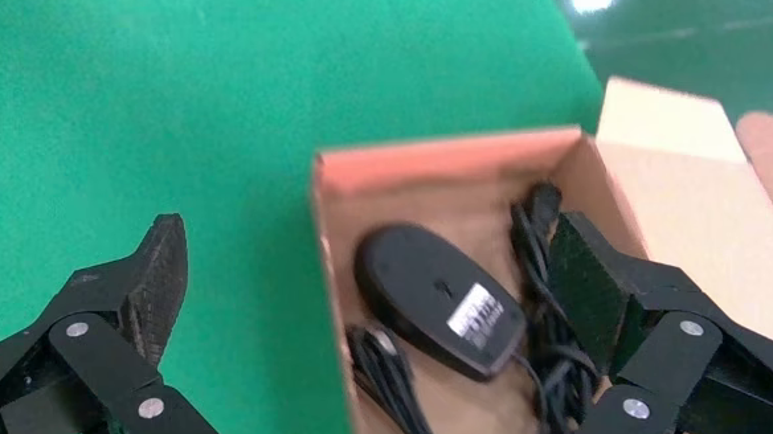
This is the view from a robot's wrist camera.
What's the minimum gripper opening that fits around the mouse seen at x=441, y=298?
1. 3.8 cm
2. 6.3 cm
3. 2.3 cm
2. 6.3 cm
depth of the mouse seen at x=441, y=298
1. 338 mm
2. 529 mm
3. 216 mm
1. 338 mm
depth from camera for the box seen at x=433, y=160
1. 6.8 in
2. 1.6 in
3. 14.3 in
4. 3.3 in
3. 14.3 in
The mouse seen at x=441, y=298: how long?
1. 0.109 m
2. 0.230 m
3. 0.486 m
1. 0.109 m
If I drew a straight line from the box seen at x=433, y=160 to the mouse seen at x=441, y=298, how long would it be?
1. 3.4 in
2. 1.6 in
1. 3.4 in
